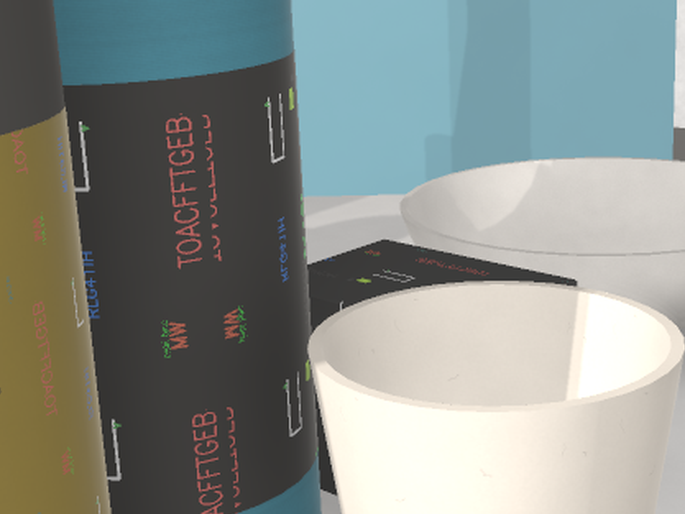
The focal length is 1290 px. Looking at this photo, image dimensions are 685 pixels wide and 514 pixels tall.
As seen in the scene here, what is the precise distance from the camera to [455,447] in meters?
0.262

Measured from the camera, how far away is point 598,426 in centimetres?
26.2

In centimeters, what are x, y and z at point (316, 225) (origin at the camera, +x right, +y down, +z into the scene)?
(-1.6, -1.9, 76.5)

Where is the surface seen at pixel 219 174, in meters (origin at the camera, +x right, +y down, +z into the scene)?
(-0.030, -0.020, 0.313)

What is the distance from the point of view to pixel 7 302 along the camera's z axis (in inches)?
9.78

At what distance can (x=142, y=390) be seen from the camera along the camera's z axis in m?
0.320

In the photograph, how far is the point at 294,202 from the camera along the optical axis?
13.37 inches

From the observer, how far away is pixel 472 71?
928mm

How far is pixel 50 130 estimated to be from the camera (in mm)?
257

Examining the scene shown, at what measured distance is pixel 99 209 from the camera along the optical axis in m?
0.307

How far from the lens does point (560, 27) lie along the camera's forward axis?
91.3 cm

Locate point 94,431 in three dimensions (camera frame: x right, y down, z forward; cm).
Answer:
(-5.4, 3.8, 28.2)
